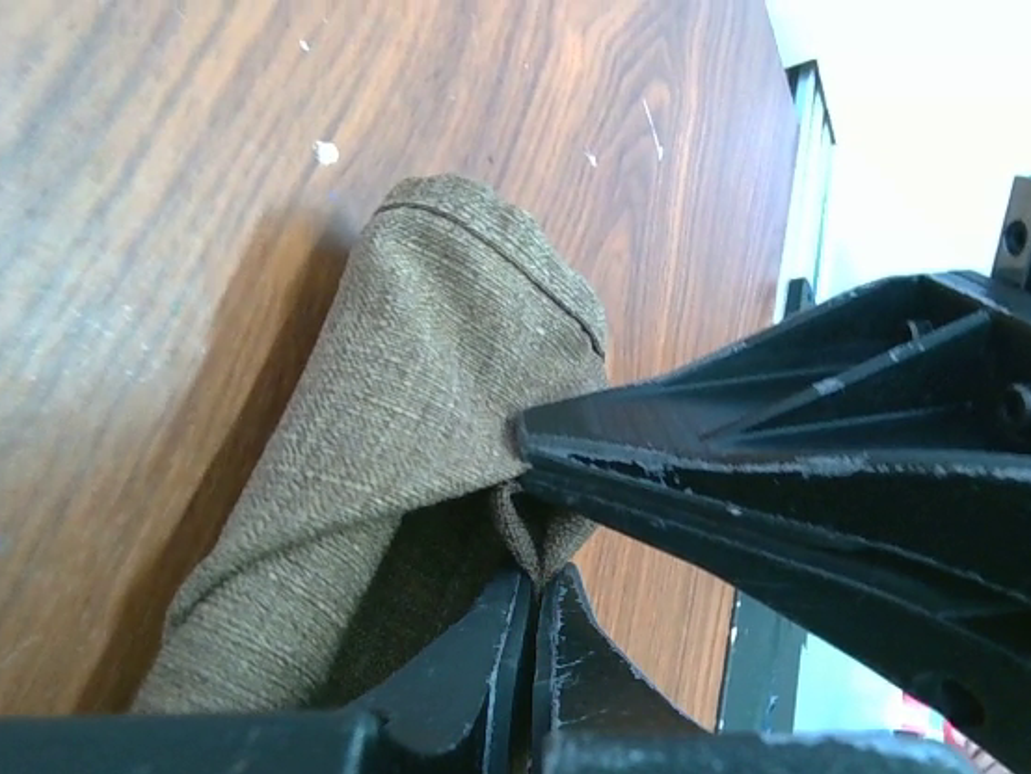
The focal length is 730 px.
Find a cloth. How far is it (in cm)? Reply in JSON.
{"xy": [378, 510], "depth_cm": 11.6}
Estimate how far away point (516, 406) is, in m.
0.136
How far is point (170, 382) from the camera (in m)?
0.121
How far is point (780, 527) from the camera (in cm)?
10.5
